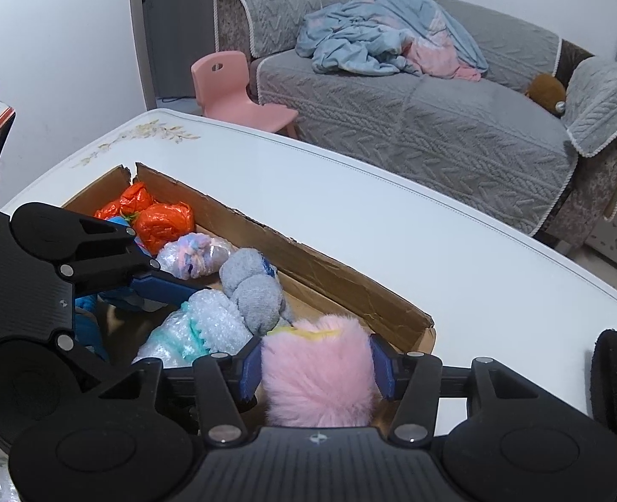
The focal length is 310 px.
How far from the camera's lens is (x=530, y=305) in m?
0.225

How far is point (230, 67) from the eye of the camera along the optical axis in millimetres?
982

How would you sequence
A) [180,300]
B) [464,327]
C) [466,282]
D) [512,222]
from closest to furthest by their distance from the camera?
[180,300], [464,327], [466,282], [512,222]

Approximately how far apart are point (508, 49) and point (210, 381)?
4.983 feet

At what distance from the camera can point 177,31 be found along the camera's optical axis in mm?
1617

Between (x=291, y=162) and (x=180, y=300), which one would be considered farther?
(x=291, y=162)

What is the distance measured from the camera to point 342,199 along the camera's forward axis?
315 mm

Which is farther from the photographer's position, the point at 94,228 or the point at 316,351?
the point at 94,228

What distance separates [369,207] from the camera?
30.7cm

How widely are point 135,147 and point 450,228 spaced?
0.444 meters

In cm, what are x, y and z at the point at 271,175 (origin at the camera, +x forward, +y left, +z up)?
(34.6, 4.2, 8.5)

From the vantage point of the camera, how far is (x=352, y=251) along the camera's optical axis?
26.6 cm

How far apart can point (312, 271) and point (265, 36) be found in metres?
1.226

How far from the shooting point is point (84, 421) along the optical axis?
47mm

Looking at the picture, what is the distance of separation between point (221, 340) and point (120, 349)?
0.311 feet

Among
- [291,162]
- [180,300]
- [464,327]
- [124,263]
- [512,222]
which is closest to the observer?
[124,263]

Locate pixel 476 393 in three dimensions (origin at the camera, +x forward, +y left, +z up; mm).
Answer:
(67, -43, -36)

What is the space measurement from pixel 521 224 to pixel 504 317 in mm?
856

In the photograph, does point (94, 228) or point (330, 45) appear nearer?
point (94, 228)

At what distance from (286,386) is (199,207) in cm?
17.9

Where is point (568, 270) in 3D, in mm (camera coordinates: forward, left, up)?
(253, -276, -17)

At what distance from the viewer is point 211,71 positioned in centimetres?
92.2

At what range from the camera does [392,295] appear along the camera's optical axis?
174 mm
